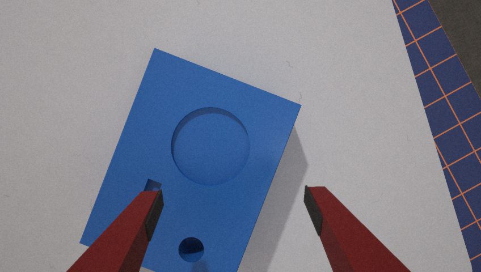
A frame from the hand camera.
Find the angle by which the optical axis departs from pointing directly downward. 1 degree
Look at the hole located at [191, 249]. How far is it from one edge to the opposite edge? 0.015 metres
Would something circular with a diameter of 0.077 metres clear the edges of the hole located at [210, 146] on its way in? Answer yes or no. no
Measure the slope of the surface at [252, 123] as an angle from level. 0 degrees
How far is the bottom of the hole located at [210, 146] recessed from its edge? 0.003 metres
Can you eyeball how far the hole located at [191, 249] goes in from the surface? 0.019 metres
